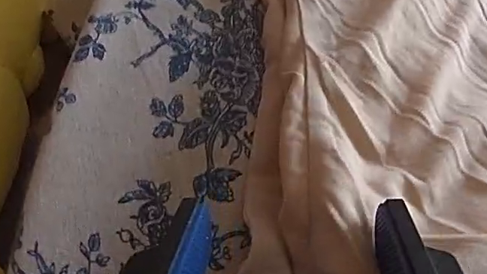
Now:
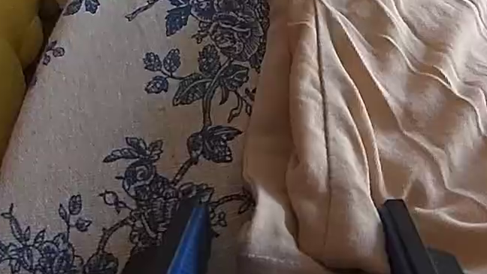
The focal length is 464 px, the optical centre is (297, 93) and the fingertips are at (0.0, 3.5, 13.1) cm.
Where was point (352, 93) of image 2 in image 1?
[339, 134]
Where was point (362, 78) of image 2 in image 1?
[349, 120]
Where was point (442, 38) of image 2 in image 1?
[424, 80]
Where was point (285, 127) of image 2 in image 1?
[276, 168]
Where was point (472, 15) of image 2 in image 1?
[453, 55]
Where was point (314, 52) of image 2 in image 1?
[301, 99]
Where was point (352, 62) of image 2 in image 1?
[339, 105]
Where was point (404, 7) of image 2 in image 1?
[389, 51]
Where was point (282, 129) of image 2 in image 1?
[275, 170]
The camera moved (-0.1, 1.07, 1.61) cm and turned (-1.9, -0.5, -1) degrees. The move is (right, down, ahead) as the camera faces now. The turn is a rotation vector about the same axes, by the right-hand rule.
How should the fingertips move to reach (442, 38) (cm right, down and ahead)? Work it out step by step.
In image 1: (424, 80)
Lens distortion: too large to triangulate
Depth by eye ≈ 16.8 cm
Right of the camera ≈ 5.5 cm
Down from the camera ≈ -2.1 cm
Offset = (right, down, depth) − fingertips = (5.5, -2.1, 16.8) − (0.0, 3.5, 13.1) = (5.5, -5.6, 3.7) cm
Between the fingers? no
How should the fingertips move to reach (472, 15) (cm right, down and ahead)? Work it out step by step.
In image 1: (453, 55)
Lens distortion: too large to triangulate
Depth by eye ≈ 18.4 cm
Right of the camera ≈ 7.4 cm
Down from the camera ≈ -3.3 cm
Offset = (right, down, depth) − fingertips = (7.4, -3.3, 18.4) − (0.0, 3.5, 13.1) = (7.4, -6.8, 5.3) cm
Between the fingers? no
